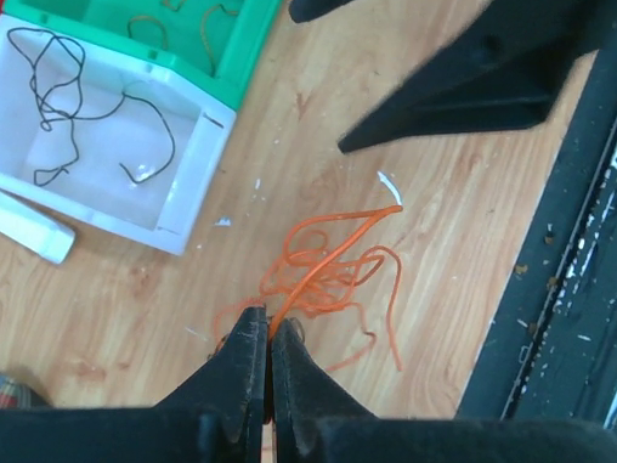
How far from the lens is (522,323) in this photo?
0.418m

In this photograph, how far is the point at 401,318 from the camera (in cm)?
41.5

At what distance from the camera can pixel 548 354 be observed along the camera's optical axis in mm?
408

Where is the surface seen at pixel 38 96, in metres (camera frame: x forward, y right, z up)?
(0.406, -0.215, 0.107)

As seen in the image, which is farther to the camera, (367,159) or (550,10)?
(367,159)

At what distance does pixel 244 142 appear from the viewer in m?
0.438

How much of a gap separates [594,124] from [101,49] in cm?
38.1

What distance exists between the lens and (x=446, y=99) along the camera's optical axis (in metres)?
0.195

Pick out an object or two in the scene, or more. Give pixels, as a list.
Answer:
- orange cables [330,272]
- black cable [75,84]

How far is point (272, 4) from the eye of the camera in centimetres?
41.7

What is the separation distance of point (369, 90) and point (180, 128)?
159mm

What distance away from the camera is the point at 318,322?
1.366 ft

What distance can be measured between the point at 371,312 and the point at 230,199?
0.146 metres

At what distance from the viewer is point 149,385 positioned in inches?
16.34

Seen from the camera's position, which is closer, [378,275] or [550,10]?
[550,10]

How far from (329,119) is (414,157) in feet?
0.247

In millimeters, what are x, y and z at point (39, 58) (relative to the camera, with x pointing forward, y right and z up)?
(394, -207, 132)

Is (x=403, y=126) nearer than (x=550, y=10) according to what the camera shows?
No
